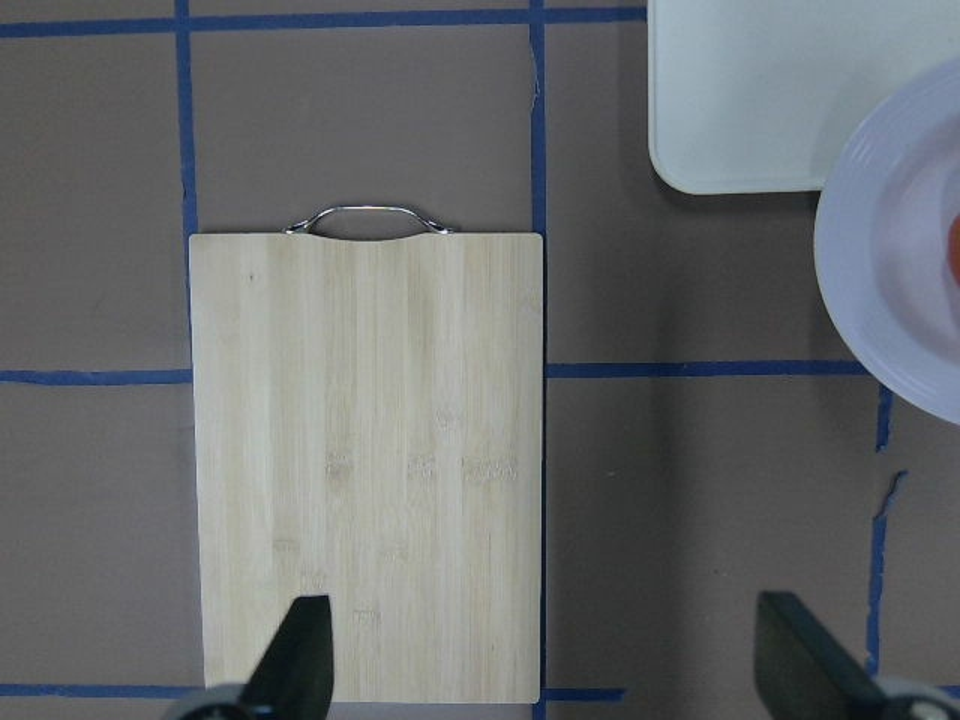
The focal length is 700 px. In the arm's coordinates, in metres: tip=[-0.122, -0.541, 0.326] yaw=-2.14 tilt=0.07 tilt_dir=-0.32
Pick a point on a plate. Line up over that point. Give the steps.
Plate: at (888, 209)
Spot straight below the gripper: (514, 422)
Error right in the picture ≈ 0.228 m
Error up in the picture ≈ 0.133 m
Picture right, in the arm's axes = (cos(yaw), sin(yaw)) = (cos(-2.14), sin(-2.14)) = (-0.539, -0.842)
Picture up, in the arm's axes = (-sin(yaw), cos(yaw)) = (0.842, -0.539)
Move = error right × picture right + error up × picture up = 0.228 × (-0.539, -0.842) + 0.133 × (0.842, -0.539) = (-0.011, -0.264) m
Target = tip + move = (-0.122, -0.541) + (-0.011, -0.264) = (-0.133, -0.805) m
Length of the move = √((-0.011)² + (-0.264)²) = 0.264 m
Lined up before the move (within 0.02 m)? 0.264 ≥ 0.02, so no
